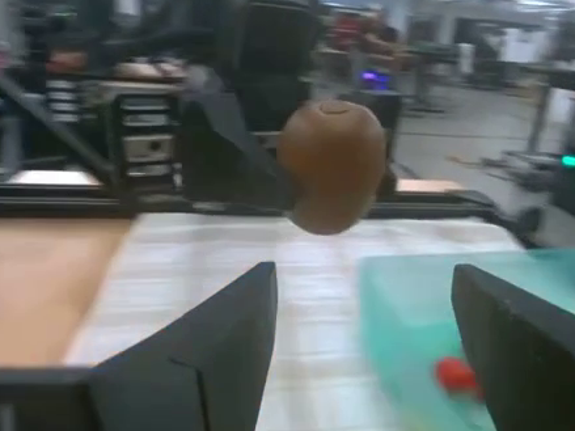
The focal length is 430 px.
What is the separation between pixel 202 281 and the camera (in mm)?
425

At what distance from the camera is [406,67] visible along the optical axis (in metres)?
4.864

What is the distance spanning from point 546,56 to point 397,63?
1568 millimetres

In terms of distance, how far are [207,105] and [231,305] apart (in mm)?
162

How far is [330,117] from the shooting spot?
7.48 inches

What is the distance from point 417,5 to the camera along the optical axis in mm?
4666

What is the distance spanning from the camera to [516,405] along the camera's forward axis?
0.073m

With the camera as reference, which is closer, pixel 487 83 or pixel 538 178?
pixel 538 178

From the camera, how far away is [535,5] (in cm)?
407.4

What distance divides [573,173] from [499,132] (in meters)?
1.454

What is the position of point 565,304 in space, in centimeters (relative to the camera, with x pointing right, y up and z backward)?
(27.8, -8.9, -40.3)

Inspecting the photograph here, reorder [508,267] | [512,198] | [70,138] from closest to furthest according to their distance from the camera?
1. [508,267]
2. [70,138]
3. [512,198]

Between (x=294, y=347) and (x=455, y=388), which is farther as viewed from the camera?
(x=294, y=347)

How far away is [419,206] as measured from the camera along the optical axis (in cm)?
62.6

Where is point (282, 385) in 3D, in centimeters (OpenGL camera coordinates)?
(-0.3, -12.2, -30.5)

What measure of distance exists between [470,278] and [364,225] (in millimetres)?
484

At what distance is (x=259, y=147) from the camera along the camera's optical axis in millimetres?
213

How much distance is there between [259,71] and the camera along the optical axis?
266 millimetres

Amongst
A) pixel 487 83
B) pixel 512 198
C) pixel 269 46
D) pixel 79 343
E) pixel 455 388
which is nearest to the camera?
pixel 269 46

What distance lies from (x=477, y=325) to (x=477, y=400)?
25.8cm

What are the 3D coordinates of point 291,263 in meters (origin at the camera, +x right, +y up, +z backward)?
(0.005, -0.053, -0.467)

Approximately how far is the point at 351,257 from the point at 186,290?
188mm

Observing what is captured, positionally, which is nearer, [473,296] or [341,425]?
[473,296]
